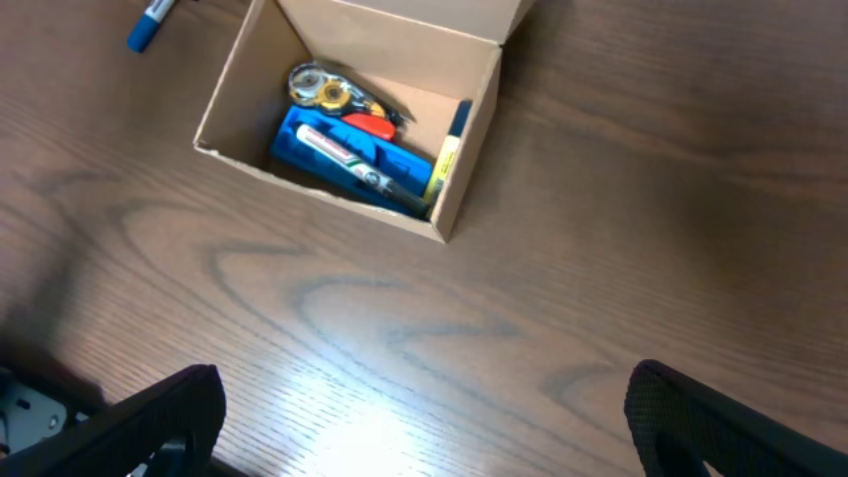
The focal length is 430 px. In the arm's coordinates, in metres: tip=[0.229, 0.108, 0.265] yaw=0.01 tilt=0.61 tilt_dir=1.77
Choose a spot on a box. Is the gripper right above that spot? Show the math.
Box: at (414, 47)
Spot straight below the gripper: (464, 333)
Offset right in the picture ≈ -0.034 m
Offset up in the picture ≈ 0.224 m
Picture right, in the arm's axes = (cos(yaw), sin(yaw)) = (cos(0.01), sin(0.01)) = (1.000, 0.010)
Picture up, in the arm's axes = (-sin(yaw), cos(yaw)) = (-0.010, 1.000)
Move = offset right * picture right + offset up * picture up = -0.034 * (1.000, 0.010) + 0.224 * (-0.010, 1.000) = (-0.036, 0.224) m
Goal = tip + move = (0.229, 0.108) + (-0.036, 0.224) = (0.193, 0.332) m
Length of the move = sqrt((-0.036)^2 + 0.224^2) = 0.227 m
Lined up (within 0.02 m)? 0.227 >= 0.02, so no
